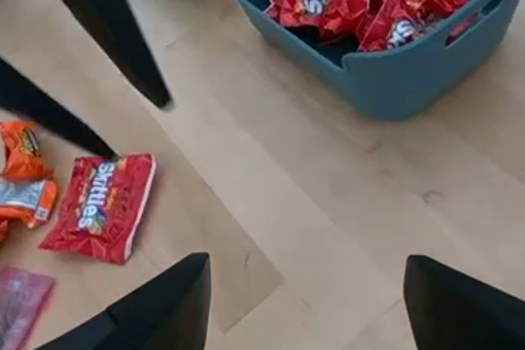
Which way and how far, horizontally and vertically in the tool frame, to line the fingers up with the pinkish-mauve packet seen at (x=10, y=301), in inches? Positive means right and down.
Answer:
(-7.6, 5.3)
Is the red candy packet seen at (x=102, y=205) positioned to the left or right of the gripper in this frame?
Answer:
left
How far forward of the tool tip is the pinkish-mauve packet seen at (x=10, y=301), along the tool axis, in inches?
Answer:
7.1
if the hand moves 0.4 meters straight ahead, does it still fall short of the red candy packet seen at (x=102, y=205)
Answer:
nope
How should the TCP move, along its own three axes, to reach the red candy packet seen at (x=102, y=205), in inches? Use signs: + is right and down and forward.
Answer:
(-5.1, 2.9, 8.5)
